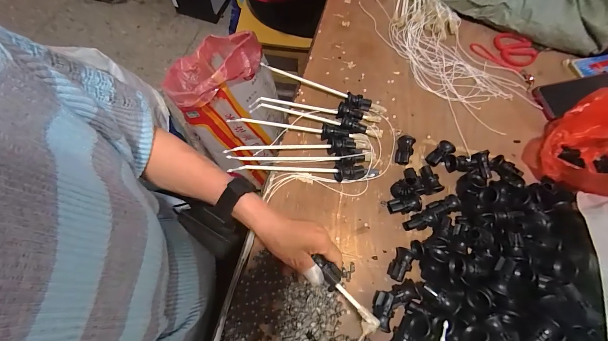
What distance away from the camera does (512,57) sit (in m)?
0.611

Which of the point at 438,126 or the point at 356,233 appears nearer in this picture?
the point at 356,233

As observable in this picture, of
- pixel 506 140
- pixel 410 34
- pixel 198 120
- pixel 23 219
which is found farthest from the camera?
pixel 198 120

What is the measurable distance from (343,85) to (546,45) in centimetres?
47.1

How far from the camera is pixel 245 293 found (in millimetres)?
392

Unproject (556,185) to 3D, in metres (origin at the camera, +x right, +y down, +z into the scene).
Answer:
(0.416, 0.024, 0.466)

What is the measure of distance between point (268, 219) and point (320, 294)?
15.2cm

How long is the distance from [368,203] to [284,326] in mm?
222

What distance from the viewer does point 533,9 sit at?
0.594 metres

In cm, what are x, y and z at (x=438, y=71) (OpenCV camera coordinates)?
(27.7, -20.3, 58.3)

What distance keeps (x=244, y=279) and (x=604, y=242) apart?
464 mm

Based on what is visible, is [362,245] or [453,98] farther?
[453,98]

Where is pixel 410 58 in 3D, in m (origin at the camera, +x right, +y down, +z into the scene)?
(0.224, -0.235, 0.594)

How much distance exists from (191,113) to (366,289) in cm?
58.2

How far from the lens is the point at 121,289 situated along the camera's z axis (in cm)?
21.5

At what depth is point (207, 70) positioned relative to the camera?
0.834 m

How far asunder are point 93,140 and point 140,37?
4.946 ft

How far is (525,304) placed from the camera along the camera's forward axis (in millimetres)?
374

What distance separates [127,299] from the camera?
0.221m

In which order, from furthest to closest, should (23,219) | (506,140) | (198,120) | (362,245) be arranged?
(198,120) → (506,140) → (362,245) → (23,219)

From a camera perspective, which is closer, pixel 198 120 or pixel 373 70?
pixel 373 70

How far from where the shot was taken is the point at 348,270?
41.9 cm

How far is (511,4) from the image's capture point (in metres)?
0.600
